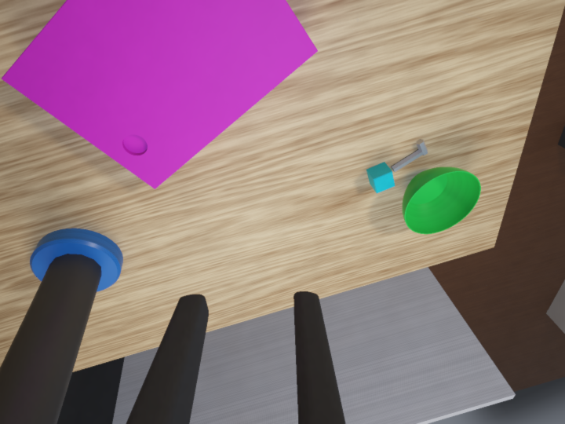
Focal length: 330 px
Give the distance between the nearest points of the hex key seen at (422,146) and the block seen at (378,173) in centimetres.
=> 0.6
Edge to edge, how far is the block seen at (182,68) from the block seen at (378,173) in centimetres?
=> 15.9
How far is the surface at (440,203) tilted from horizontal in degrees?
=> 53
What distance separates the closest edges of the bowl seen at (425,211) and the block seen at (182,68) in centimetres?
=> 19.0
